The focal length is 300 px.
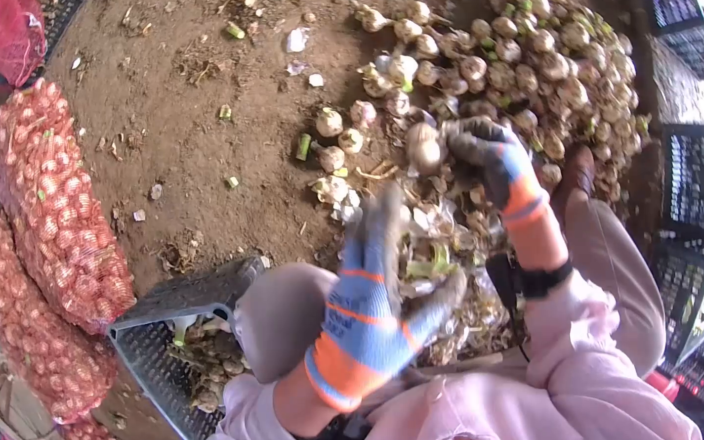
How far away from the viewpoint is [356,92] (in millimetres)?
561

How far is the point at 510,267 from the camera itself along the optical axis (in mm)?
318

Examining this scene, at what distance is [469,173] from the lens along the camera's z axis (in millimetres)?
316

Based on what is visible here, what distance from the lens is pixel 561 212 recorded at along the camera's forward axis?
0.59 metres

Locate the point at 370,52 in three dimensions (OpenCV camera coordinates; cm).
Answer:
(3.9, -35.9, 58.0)

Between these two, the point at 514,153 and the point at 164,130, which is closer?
the point at 514,153

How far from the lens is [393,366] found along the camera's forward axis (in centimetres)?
19.1

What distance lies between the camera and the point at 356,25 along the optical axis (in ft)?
1.78

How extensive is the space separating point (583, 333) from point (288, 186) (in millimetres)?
544

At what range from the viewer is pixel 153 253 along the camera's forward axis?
60.2 cm

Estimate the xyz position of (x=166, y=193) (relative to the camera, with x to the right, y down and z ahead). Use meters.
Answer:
(-0.416, -0.057, 0.586)

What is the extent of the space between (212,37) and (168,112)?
18.9 cm

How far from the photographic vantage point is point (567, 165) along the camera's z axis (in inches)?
22.58

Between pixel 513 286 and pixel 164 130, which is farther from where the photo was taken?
pixel 164 130

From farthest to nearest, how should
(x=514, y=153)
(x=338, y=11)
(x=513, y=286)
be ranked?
(x=338, y=11) > (x=513, y=286) > (x=514, y=153)

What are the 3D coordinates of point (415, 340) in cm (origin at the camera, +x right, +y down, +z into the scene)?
(4.3, 8.2, 19.1)

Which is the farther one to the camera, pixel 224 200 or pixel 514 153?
pixel 224 200

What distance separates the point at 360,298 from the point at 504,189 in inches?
7.47

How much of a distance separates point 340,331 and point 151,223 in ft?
2.00

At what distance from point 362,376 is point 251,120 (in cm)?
51.8

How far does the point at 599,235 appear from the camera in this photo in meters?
0.41

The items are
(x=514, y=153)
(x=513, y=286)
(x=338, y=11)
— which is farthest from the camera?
(x=338, y=11)

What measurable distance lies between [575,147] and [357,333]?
68.7 centimetres
